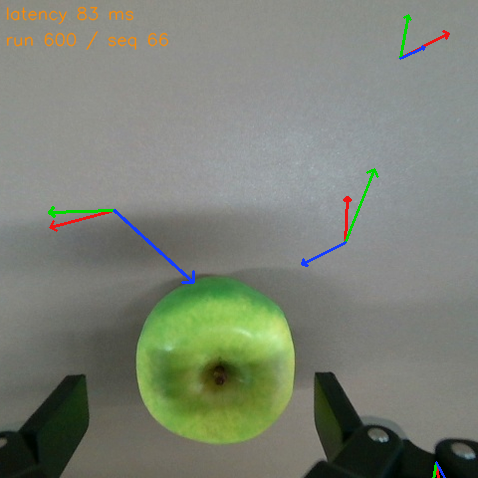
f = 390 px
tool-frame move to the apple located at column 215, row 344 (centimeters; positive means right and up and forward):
+0.6, +1.3, +0.9
